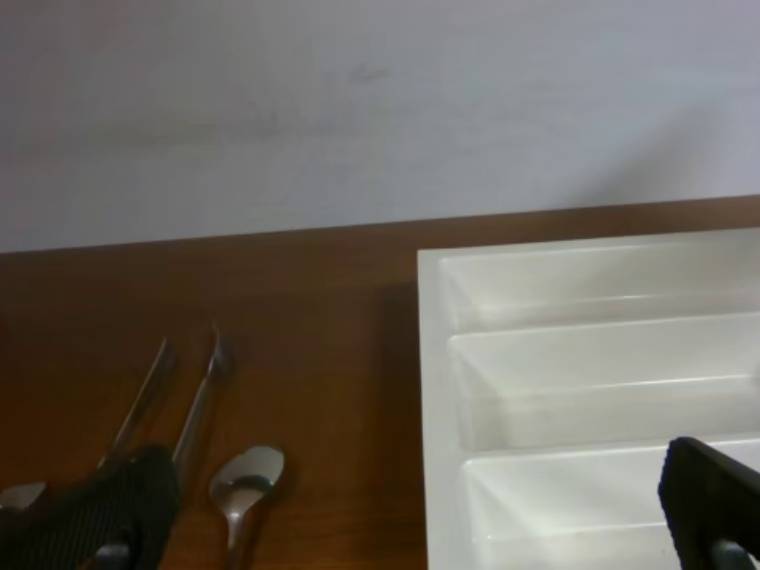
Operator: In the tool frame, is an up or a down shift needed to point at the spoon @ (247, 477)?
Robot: Move down.
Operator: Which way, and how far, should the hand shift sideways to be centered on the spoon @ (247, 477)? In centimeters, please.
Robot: Approximately 10.4 cm to the left.
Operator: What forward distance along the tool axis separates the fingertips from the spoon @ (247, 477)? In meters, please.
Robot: Roughly 0.153 m ahead of the tips.
